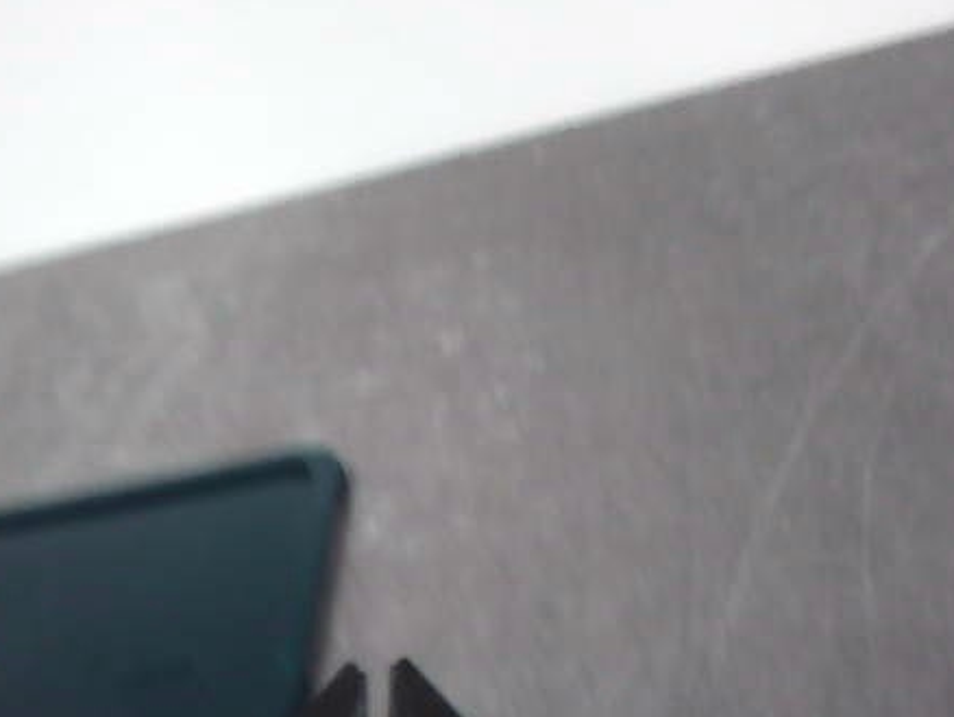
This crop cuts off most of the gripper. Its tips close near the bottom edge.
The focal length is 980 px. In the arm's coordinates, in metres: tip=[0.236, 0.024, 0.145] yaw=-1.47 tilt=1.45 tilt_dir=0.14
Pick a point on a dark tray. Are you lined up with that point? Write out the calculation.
Dark tray: at (29, 657)
Going straight down, the gripper lands: below the picture
Error right in the picture ~ -0.164 m
Error up in the picture ~ 0.182 m
Picture right, in the arm's axes = (cos(yaw), sin(yaw)) = (cos(-1.47), sin(-1.47)) = (0.101, -0.995)
Picture up, in the arm's axes = (-sin(yaw), cos(yaw)) = (0.995, 0.101)
Move = error right * picture right + error up * picture up = -0.164 * (0.101, -0.995) + 0.182 * (0.995, 0.101) = (0.165, 0.182) m
New position = tip + move = (0.236, 0.024) + (0.165, 0.182) = (0.401, 0.206) m
Distance to move = sqrt(0.165**2 + 0.182**2) = 0.246 m
Lined up (within 0.02 m)? 0.246 >= 0.02, so no
